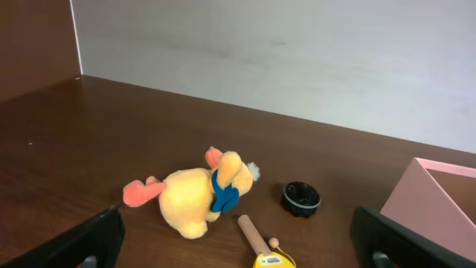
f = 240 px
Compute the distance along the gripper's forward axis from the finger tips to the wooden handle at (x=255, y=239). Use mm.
124 mm
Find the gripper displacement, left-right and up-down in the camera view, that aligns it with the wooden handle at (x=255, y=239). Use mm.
right: 19 mm, down: 157 mm
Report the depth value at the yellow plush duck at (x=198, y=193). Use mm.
266 mm
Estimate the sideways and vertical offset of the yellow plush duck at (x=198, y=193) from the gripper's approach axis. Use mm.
left: 44 mm, down: 103 mm
